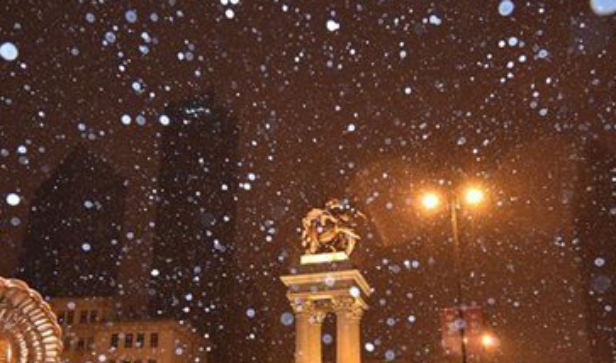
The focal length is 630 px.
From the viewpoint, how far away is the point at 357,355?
28.7 metres

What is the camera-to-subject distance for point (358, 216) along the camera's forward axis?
31207 millimetres

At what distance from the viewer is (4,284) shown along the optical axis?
30.2 ft

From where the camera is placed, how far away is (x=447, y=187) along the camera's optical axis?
19.3 meters

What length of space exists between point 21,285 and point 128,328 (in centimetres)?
7442

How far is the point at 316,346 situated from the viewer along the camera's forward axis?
28.8m

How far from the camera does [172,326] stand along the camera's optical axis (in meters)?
78.2

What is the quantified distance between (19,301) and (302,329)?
2085 centimetres

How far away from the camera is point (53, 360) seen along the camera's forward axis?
9.65 m

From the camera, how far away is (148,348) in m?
77.3

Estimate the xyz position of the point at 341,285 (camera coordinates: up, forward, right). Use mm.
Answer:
(-4933, 29148, 1655)

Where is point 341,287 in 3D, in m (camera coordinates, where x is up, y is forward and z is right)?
(-5.01, 29.11, 1.65)

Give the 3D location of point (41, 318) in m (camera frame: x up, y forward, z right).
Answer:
(-2.04, 9.63, -3.87)

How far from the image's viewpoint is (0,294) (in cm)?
915
